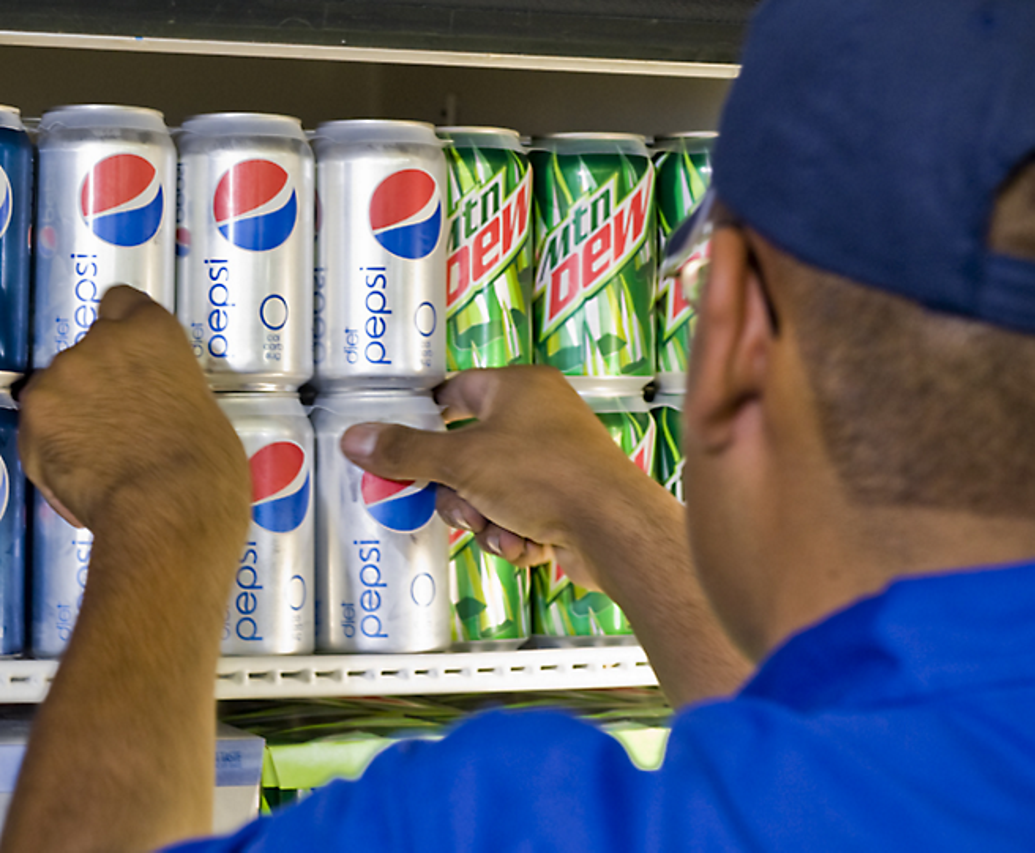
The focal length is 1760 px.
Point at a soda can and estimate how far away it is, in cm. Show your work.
Location: (379, 254)
Edges: (379, 122), (379, 387)
Span in pixels = 387 − 122 = 265 px
Actual span ≈ 12.3 cm
Depth = focal length × actual span ÷ span in pixels = 1760 × 12.3 ÷ 265 = 81.7 cm
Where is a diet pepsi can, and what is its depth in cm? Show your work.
Location: (246, 249)
Edges: (237, 114), (253, 388)
Span in pixels = √((253 − 237)² + (388 − 114)²) = 274 px
Actual span ≈ 12.6 cm
Depth = focal length × actual span ÷ span in pixels = 1760 × 12.6 ÷ 274 = 80.9 cm
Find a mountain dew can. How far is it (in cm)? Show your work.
Location: (595, 254)
Edges: (589, 134), (598, 374)
Span in pixels = √((598 − 589)² + (374 − 134)²) = 240 px
Actual span ≈ 11.8 cm
Depth = focal length × actual span ÷ span in pixels = 1760 × 11.8 ÷ 240 = 86.5 cm
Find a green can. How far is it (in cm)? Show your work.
Location: (551, 581)
Edges: (564, 644), (636, 398)
Span in pixels = √((636 − 564)² + (644 − 398)²) = 256 px
Actual span ≈ 12.7 cm
Depth = focal length × actual span ÷ span in pixels = 1760 × 12.7 ÷ 256 = 87.3 cm
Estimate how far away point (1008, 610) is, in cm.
49.5
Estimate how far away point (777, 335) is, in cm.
52.7
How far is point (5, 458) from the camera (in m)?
0.799
